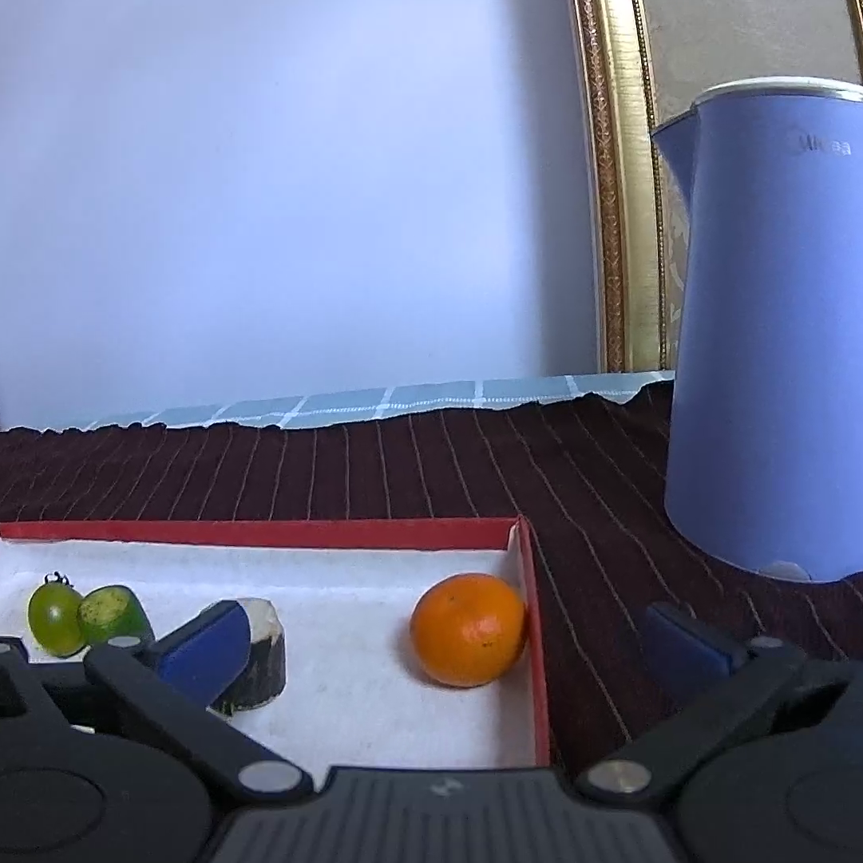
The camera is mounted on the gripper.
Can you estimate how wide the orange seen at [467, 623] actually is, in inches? Close to 1.6 in.
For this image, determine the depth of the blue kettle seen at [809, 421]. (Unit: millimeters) The depth is 222 mm.
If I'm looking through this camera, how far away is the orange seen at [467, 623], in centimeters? Roughly 19.6 cm from the viewpoint.
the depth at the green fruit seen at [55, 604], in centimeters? Its depth is about 22.3 cm.
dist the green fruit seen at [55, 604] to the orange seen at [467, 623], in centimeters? I get 18.7 cm.
